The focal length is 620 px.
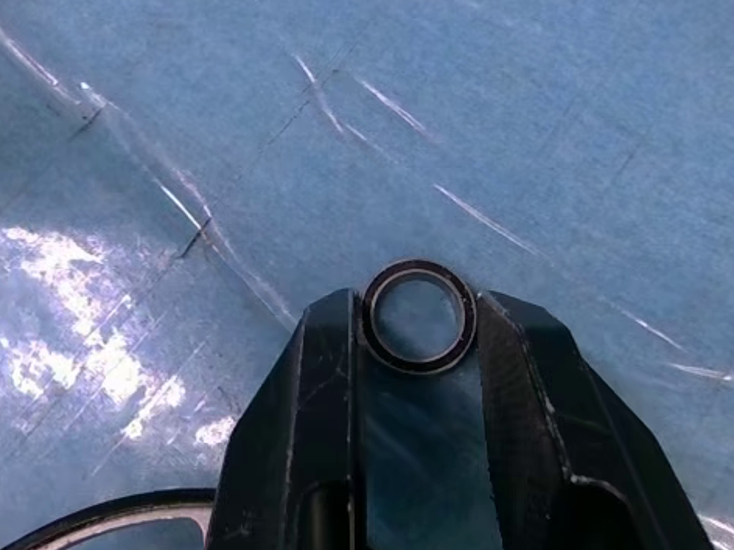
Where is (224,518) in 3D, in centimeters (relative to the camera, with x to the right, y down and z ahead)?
(-1.4, 2.4, 6.2)

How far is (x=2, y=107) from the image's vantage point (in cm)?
12.3

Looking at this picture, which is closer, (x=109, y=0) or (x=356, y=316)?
(x=356, y=316)

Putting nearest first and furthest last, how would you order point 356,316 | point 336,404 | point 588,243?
point 336,404, point 356,316, point 588,243

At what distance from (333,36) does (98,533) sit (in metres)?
0.102

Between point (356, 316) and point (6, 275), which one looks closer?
point (356, 316)

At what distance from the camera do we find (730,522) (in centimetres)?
10.1

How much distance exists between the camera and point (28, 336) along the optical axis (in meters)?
0.111

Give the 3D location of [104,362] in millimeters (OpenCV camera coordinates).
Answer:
(-47, 16, 109)

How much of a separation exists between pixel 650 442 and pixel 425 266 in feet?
0.170

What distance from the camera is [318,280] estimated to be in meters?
0.112

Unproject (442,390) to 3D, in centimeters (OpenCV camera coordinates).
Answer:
(1.3, 2.0, 10.7)

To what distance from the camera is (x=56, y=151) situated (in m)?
0.120

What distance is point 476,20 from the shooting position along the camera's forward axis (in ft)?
0.416

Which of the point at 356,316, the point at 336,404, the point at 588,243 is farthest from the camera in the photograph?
the point at 588,243

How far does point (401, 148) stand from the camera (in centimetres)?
11.9

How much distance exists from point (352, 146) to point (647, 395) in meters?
0.069

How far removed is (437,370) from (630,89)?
6.9 cm

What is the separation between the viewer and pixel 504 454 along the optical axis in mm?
83

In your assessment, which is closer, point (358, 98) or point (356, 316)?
point (356, 316)

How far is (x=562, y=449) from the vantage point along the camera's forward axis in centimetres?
6.6

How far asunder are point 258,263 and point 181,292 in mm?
15

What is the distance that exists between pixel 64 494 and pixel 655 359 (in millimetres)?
104
